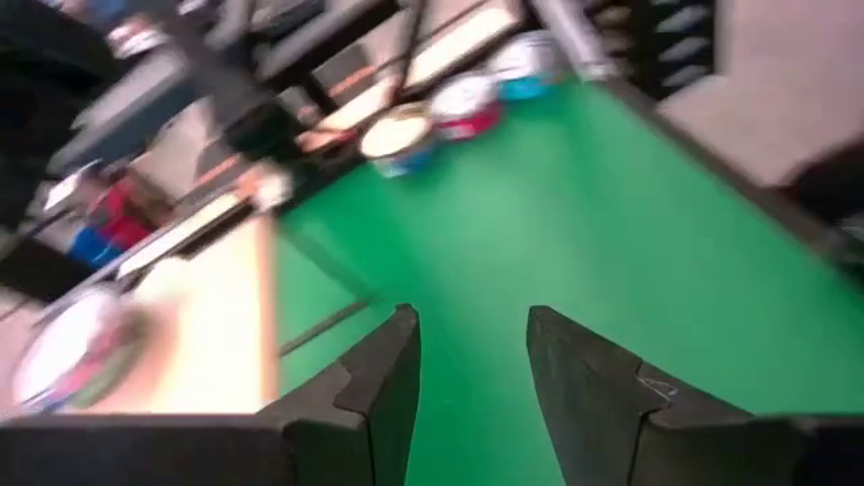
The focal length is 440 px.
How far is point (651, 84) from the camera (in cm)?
61.4
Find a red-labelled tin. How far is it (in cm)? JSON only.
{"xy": [466, 108], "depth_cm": 49.5}
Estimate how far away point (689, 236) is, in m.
0.323
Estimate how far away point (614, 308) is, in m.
0.319
